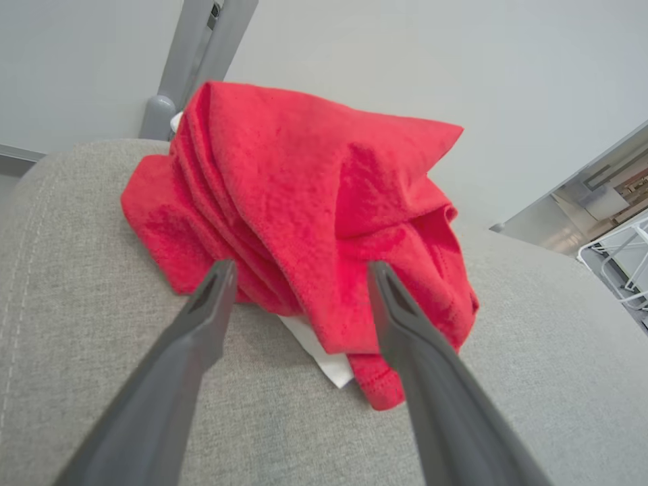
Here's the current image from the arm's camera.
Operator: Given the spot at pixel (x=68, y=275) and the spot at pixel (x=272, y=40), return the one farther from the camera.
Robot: spot at pixel (x=272, y=40)
